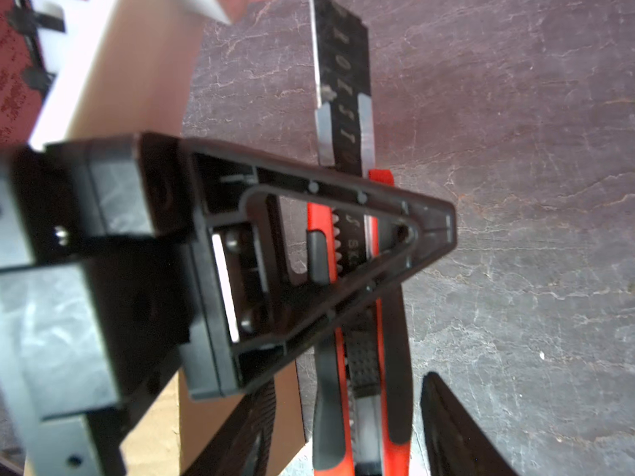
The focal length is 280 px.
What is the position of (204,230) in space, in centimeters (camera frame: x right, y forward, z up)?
(-2.6, 7.1, 0.2)

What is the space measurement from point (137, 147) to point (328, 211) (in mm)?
53

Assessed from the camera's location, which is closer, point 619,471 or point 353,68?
point 353,68

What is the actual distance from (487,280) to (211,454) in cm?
28.9

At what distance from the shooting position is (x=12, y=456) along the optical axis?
46.9cm

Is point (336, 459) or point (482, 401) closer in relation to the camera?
point (336, 459)

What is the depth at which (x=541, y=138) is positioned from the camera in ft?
0.925

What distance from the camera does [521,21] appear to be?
1.023 feet

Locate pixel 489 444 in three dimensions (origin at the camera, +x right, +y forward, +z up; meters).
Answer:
(0.039, 0.062, -0.043)

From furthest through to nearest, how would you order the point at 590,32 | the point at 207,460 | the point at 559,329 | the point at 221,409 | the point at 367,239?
the point at 590,32 > the point at 559,329 > the point at 221,409 > the point at 367,239 > the point at 207,460

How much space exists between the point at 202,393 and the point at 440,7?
0.464 metres

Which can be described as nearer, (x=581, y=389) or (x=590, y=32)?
(x=581, y=389)

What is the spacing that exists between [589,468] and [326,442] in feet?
0.931

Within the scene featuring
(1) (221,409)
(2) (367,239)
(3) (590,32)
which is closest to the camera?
(2) (367,239)

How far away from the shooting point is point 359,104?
10.1 centimetres

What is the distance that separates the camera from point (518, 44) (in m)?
0.308

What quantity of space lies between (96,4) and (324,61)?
2.48 inches

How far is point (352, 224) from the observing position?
9.9 centimetres

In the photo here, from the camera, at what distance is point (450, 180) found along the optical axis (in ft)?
1.013

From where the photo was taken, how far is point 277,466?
26.1 centimetres

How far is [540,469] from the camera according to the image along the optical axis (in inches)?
9.34

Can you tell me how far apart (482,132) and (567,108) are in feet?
0.283

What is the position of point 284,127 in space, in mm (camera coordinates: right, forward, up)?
(-44, 403, 146)
